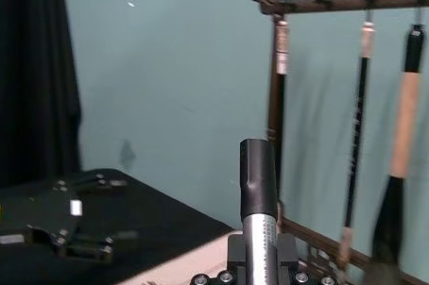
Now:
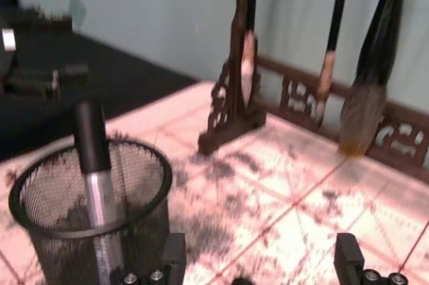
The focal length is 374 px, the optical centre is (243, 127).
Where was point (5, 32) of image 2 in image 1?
[73, 202]
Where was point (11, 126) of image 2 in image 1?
[60, 274]
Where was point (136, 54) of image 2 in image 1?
[176, 198]
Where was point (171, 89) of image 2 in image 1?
[207, 237]
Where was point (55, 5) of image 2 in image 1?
[109, 150]
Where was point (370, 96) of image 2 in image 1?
[385, 275]
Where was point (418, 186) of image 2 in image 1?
out of view
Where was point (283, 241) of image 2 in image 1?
out of view
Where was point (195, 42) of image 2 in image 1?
[229, 193]
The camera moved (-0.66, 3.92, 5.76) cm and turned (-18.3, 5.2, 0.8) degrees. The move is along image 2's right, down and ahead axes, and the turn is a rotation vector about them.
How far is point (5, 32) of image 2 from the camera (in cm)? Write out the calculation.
Match in image 1: (73, 202)
Lens distortion: small
Without the rotation = (73, 202) rotated by (18.3, -5.2, -0.8) degrees = (33, 85)
Disparity in y = 85 - 32 = 53 px
Pixels from centre = 85 - 127 = -42 px
Depth = (focal length * move down - pixels from centre * move ahead) / disparity = (374 * 3.92 - (-42) * 5.76) / 53 = (1466.08 - (-241.92)) / 53 = 1708 / 53 = 32.2 cm
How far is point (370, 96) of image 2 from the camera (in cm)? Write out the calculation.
Match in image 1: (385, 275)
Lens distortion: small
Without the rotation = (385, 275) rotated by (18.3, -5.2, -0.8) degrees = (340, 145)
Disparity in y = 145 - 96 = 49 px
Pixels from centre = 145 - 127 = 18 px
Depth = (focal length * move down - pixels from centre * move ahead) / disparity = (374 * 3.92 - 18 * 5.76) / 49 = (1466.08 - 103.68) / 49 = 1362.4 / 49 = 27.8 cm
